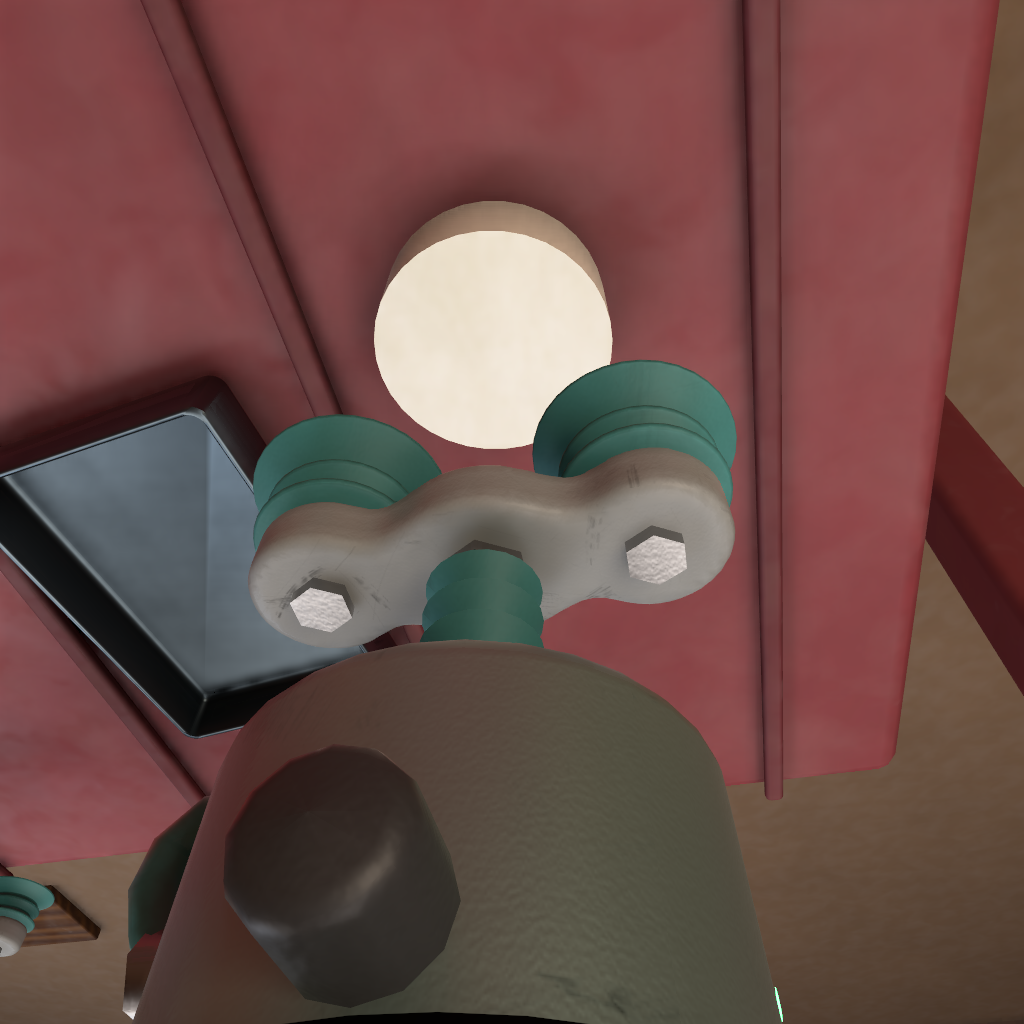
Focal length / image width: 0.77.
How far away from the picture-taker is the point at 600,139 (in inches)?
9.61

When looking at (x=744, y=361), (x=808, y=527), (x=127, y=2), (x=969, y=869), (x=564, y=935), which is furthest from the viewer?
(x=969, y=869)

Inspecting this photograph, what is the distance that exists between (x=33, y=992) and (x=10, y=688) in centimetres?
249.9

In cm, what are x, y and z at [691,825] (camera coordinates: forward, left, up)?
(6.2, -1.4, -2.4)

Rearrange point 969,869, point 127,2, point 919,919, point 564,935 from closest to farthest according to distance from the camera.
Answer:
point 564,935, point 127,2, point 969,869, point 919,919

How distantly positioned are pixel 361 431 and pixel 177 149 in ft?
0.57

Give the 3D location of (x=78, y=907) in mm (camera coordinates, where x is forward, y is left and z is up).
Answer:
(1953, 1055, -963)

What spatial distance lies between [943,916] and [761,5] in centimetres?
229.9

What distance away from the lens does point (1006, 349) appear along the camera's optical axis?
102.9cm

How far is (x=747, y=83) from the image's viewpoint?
229 millimetres

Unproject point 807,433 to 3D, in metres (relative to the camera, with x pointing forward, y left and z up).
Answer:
(0.309, -0.114, 0.030)

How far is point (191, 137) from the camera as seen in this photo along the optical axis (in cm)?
24.4

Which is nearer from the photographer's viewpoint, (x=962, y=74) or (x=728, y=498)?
(x=728, y=498)

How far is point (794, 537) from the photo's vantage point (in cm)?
34.0

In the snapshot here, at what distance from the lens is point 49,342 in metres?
0.29

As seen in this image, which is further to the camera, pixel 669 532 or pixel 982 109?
pixel 982 109

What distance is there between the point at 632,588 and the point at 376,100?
0.623 feet

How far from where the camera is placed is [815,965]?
2.13 meters

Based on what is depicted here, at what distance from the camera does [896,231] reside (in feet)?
0.86

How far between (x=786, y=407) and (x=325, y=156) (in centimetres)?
18.4

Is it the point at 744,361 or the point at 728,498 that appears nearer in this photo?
the point at 728,498

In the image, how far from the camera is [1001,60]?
0.83m

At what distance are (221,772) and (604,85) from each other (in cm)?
22.6
